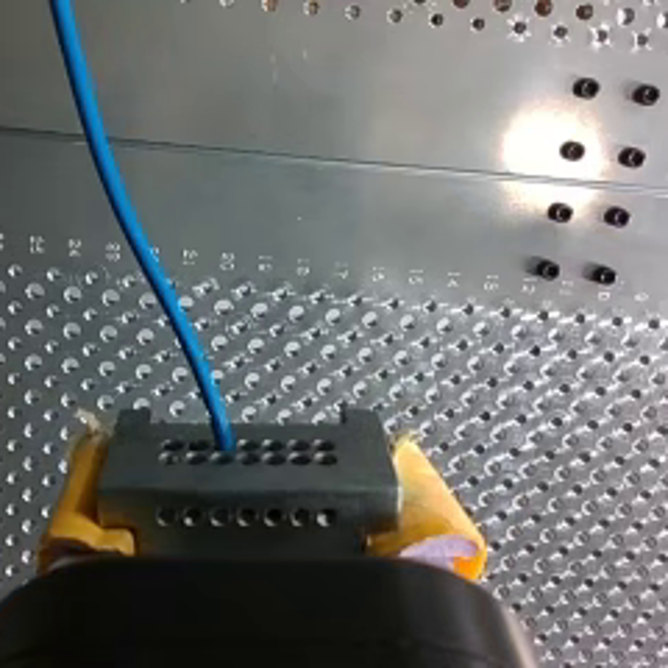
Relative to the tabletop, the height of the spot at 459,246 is 0.0 in.
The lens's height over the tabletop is 17.0 in.
